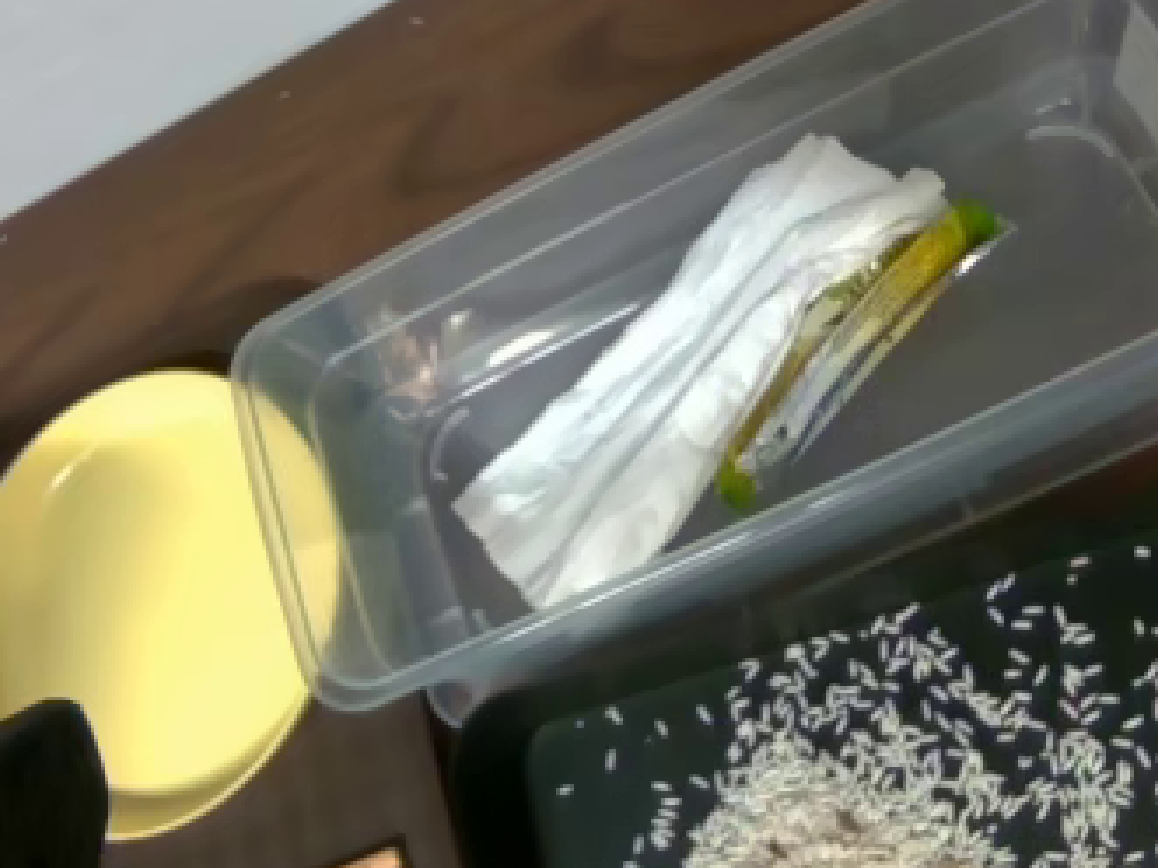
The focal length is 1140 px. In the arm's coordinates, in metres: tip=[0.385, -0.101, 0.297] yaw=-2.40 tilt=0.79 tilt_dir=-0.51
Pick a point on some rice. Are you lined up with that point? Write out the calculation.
Rice: pixel (886, 852)
Spot straight below the gripper: (931, 775)
Gap right in the image ≈ -0.015 m
Gap up in the image ≈ -0.024 m
Image right, in the arm's axes = (cos(yaw), sin(yaw)) = (cos(-2.40), sin(-2.40)) = (-0.737, -0.675)
Image up, in the arm's axes = (-sin(yaw), cos(yaw)) = (0.675, -0.737)
Move = gap right · image right + gap up · image up = -0.015 · (-0.737, -0.675) + (-0.024) · (0.675, -0.737) = (-0.005, 0.028) m
Target = tip + move = (0.385, -0.101) + (-0.005, 0.028) = (0.380, -0.073) m
Length of the move = √((-0.005)² + 0.028²) = 0.028 m
Lined up (within 0.02 m)? 0.028 ≥ 0.02, so no
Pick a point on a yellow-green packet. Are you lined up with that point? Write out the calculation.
Yellow-green packet: pixel (862, 337)
Spot straight below the gripper: (931, 775)
Gap right in the image ≈ -0.011 m
Gap up in the image ≈ 0.142 m
Image right, in the arm's axes = (cos(yaw), sin(yaw)) = (cos(-2.40), sin(-2.40)) = (-0.737, -0.675)
Image up, in the arm's axes = (-sin(yaw), cos(yaw)) = (0.675, -0.737)
Move = gap right · image right + gap up · image up = -0.011 · (-0.737, -0.675) + 0.142 · (0.675, -0.737) = (0.104, -0.097) m
Target = tip + move = (0.385, -0.101) + (0.104, -0.097) = (0.489, -0.198) m
Length of the move = √(0.104² + (-0.097)²) = 0.142 m
Lined up (within 0.02 m)? 0.142 ≥ 0.02, so no
